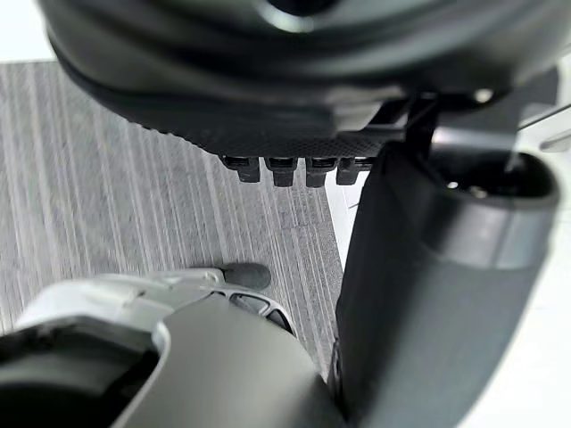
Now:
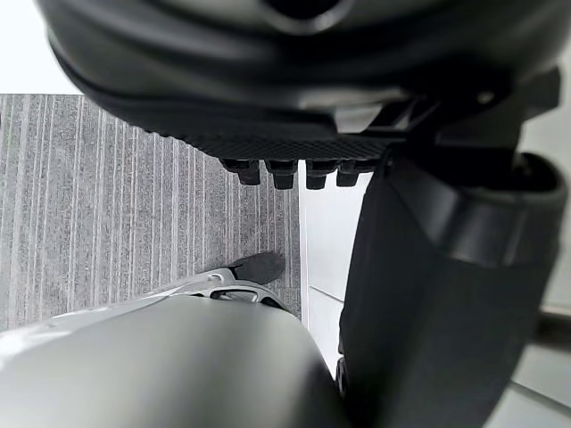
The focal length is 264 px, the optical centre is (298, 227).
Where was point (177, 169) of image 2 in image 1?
hidden
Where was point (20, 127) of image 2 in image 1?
[27, 96]
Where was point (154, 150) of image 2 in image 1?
hidden
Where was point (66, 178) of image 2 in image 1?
[91, 145]
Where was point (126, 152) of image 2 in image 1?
hidden
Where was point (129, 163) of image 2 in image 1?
hidden
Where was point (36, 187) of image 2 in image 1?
[58, 156]
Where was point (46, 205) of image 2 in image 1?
[75, 174]
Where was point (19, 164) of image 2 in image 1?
[34, 135]
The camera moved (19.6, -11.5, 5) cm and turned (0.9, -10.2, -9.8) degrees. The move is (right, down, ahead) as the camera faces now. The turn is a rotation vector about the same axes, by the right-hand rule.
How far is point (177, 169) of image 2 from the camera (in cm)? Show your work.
In image 1: hidden, so can't triangulate
Depth by eye ≈ 57.9 cm
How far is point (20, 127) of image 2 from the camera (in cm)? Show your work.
In image 1: (27, 96)
Lens distortion: too large to triangulate
Depth by eye ≈ 53.1 cm
